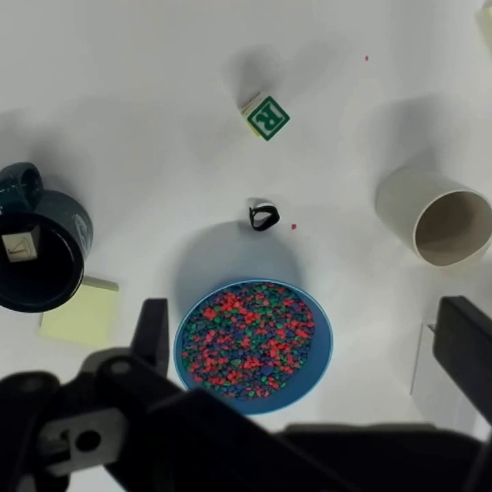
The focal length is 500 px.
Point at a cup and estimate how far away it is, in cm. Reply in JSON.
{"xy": [430, 226], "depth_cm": 55.5}
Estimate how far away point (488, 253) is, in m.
0.599
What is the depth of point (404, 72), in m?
0.508
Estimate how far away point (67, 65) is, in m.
0.489
